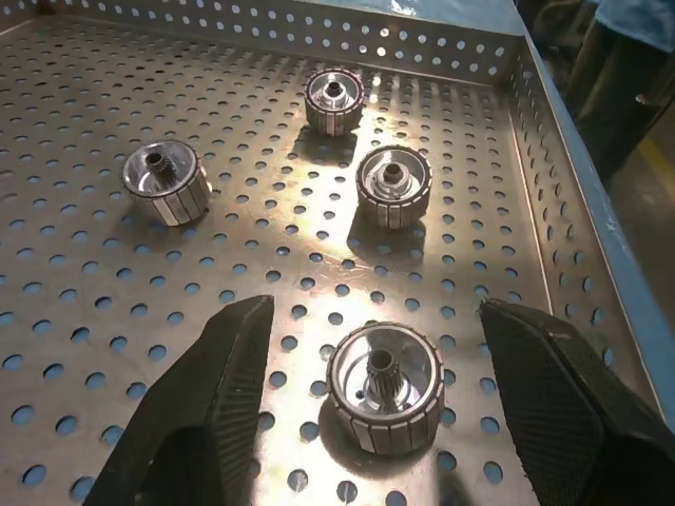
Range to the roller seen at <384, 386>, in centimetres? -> 12.1 centimetres
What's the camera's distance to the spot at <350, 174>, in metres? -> 0.229 metres
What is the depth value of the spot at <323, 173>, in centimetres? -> 22.8 centimetres
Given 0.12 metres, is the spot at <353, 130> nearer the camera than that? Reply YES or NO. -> NO
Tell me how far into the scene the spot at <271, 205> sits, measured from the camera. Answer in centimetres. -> 20.8 centimetres
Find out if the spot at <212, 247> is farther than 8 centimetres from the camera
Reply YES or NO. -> YES
